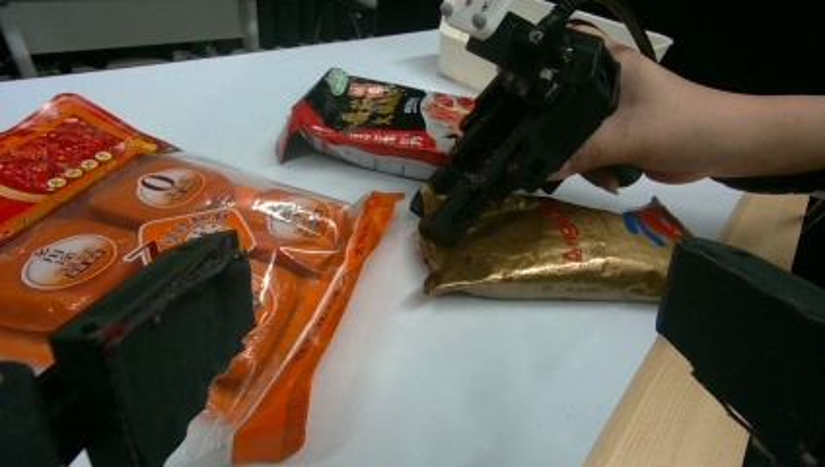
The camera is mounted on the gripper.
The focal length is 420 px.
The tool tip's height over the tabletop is 0.097 m.
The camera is 0.172 m above the tabletop.
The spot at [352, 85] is 0.022 m above the tabletop.
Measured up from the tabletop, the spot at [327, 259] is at 0.017 m.
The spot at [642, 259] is 0.030 m above the tabletop.
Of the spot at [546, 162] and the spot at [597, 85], the spot at [546, 162] is lower.
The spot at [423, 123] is 0.029 m above the tabletop.
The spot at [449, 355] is 0.000 m above the tabletop.
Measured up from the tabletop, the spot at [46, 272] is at 0.023 m.
